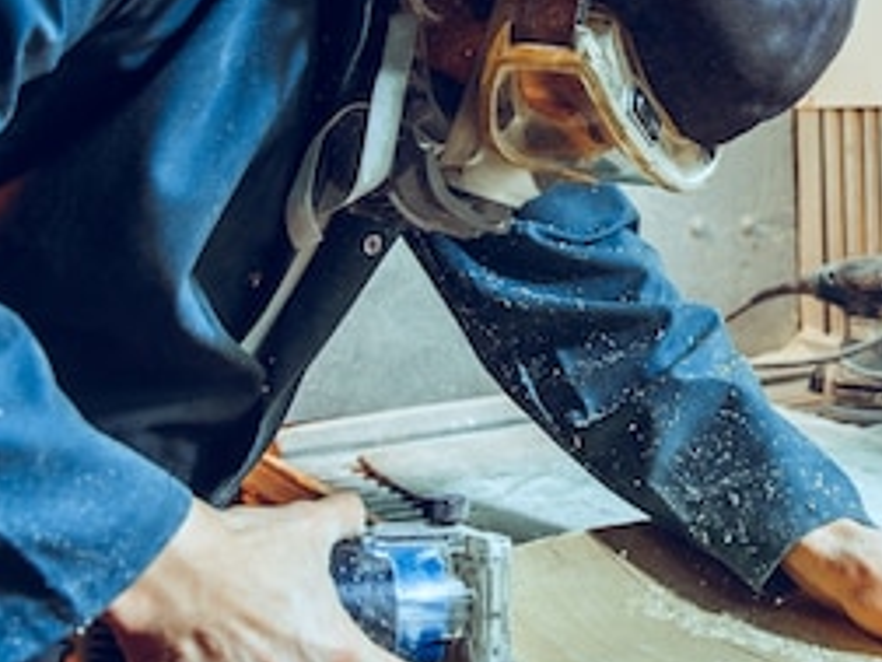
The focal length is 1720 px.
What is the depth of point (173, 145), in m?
0.95
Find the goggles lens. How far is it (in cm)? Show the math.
Pixel: (586, 113)
Opposite edges: (484, 64), (708, 169)
Span in the image = sqrt((708 - 484)**2 + (169 - 64)**2) = 247 px
Actual span ~ 13.6 cm
Distance from the camera = focal length * actual span / span in the image = 1720 * 13.6 / 247 = 94.7 cm
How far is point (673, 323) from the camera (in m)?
1.19
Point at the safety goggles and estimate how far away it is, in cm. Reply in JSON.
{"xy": [572, 43], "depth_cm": 89.1}
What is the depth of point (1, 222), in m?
0.95
